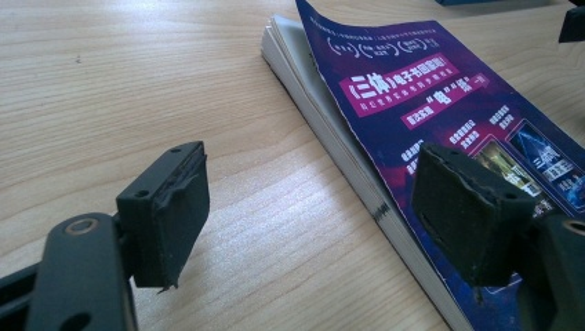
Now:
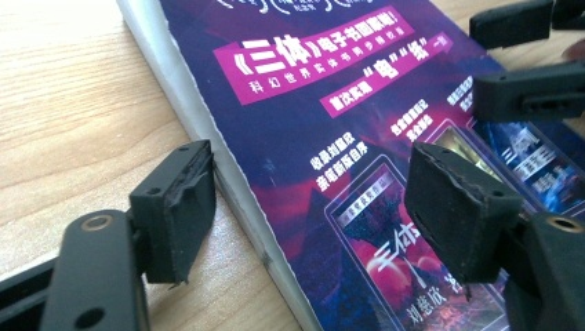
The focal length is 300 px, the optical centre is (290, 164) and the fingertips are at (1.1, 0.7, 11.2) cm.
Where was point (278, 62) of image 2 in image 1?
[372, 91]
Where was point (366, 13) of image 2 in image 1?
[423, 57]
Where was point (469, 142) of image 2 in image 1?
[508, 151]
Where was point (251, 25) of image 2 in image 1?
[353, 66]
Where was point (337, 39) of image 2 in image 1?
[405, 76]
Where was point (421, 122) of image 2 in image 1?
[471, 135]
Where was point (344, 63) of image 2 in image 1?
[412, 92]
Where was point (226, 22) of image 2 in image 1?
[341, 64]
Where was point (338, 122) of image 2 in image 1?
[414, 132]
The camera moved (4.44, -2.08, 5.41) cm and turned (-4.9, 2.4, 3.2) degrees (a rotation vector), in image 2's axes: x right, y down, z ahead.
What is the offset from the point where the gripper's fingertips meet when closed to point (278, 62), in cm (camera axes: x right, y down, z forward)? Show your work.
In image 1: (372, 91)
Lens distortion: small
With the camera's turn undone = (372, 91) rotated by (4.9, -2.4, -3.2) degrees = (356, 60)
Shift in x = 356 - 278 = 78 px
Pixels from centre = 356 - 290 = 66 px
Depth = (focal length * move right - pixels from centre * move ahead) / shift = (300 * 4.44 - 66 * 5.41) / 78 = (1332 - 357.06) / 78 = 974.94 / 78 = 12.5 cm
Right of the camera = (x - centre x) * depth / focal length = (278 - 290) * 12.5 / 300 = -0.5 cm
Down from the camera = (y - centre y) * depth / focal length = (62 - 164) * 12.5 / 300 = -4.2 cm
Offset = (right, down, depth) - fingertips = (-0.5, -4.2, 12.5) - (1.1, 0.7, 11.2) = (-1.6, -4.9, 1.3) cm
Between the fingers? no
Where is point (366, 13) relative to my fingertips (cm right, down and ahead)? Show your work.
In image 1: (423, 57)
Lens distortion: small
With the camera's turn undone = (423, 57) rotated by (4.9, -2.4, -3.2) degrees = (406, 22)
Shift in x = 406 - 366 = 40 px
Pixels from centre = 406 - 290 = 116 px
Depth = (focal length * move right - pixels from centre * move ahead) / shift = (300 * 4.44 - 116 * 5.41) / 40 = (1332 - 627.56) / 40 = 704.44 / 40 = 17.6 cm
Right of the camera = (x - centre x) * depth / focal length = (366 - 290) * 17.6 / 300 = 4.5 cm
Down from the camera = (y - centre y) * depth / focal length = (13 - 164) * 17.6 / 300 = -8.9 cm
Offset = (right, down, depth) - fingertips = (4.5, -8.9, 17.6) - (1.1, 0.7, 11.2) = (3.4, -9.6, 6.4) cm
Between the fingers? no
